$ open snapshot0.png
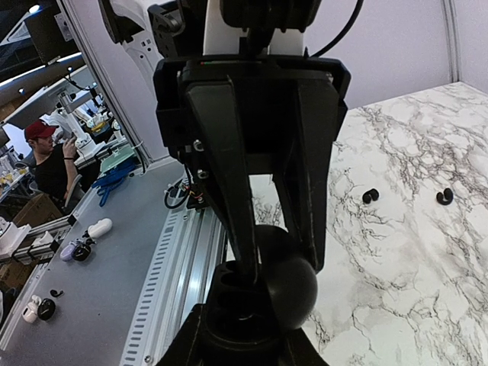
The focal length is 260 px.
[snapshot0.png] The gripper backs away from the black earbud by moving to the left.
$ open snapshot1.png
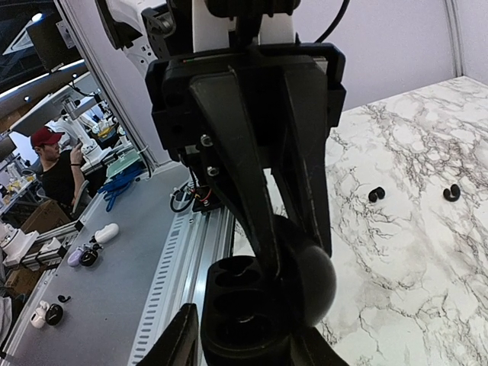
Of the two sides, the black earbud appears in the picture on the right.
